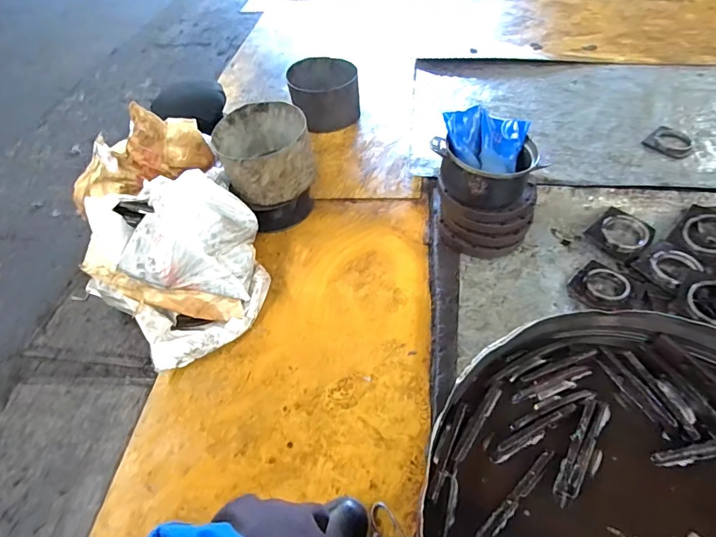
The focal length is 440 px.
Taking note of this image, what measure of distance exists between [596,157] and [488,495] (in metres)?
1.349

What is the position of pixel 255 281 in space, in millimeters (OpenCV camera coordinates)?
(-287, 36, 1219)

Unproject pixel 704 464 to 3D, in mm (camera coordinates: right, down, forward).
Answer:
(434, 246, 546)

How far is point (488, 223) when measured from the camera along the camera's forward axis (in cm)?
115.5

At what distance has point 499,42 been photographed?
6.942 ft

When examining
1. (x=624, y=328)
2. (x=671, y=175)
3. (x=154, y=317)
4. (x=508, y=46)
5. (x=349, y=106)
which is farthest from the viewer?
(x=508, y=46)

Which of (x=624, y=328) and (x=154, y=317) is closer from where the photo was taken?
(x=624, y=328)

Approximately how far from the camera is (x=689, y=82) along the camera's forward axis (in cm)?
177.8

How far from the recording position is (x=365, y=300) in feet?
3.970

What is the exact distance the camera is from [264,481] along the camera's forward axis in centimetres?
91.2

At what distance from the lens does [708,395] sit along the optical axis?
1.931ft

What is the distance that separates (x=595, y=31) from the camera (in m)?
2.122

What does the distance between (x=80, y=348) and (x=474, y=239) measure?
1.092m

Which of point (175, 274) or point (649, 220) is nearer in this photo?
point (175, 274)

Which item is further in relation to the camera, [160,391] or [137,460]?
[160,391]

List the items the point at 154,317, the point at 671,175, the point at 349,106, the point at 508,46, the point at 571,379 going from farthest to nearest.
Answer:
1. the point at 508,46
2. the point at 349,106
3. the point at 671,175
4. the point at 154,317
5. the point at 571,379

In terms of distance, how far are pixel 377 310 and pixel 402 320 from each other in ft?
0.249

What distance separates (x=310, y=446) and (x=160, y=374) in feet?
1.388

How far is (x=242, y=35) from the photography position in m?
2.454

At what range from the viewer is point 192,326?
1.139 metres

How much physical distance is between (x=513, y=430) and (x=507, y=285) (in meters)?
0.641

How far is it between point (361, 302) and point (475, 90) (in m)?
1.200

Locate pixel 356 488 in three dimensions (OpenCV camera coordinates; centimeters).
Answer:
(-0.4, 44.8, 88.9)
